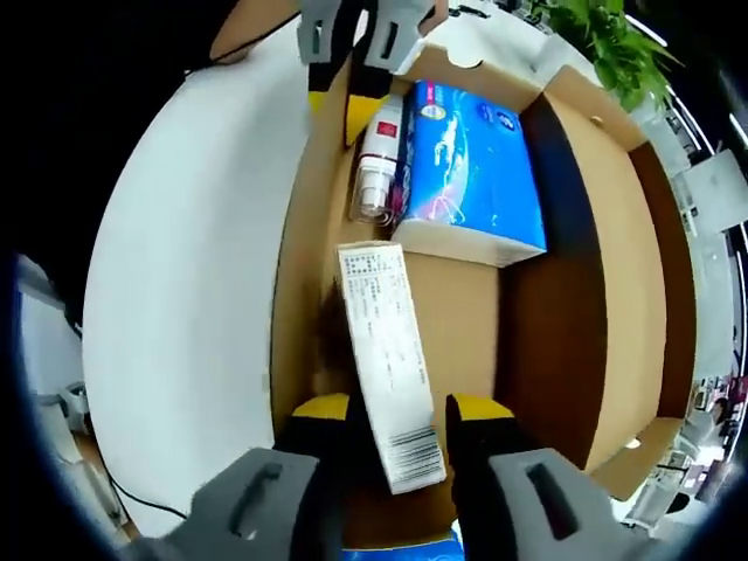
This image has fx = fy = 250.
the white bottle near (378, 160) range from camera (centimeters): 15.0
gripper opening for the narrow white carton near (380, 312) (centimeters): 2.7
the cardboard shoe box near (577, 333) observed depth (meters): 0.114
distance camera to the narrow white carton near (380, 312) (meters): 0.096
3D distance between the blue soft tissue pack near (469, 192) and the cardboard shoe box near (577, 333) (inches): 4.2
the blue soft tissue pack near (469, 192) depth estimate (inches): 5.0
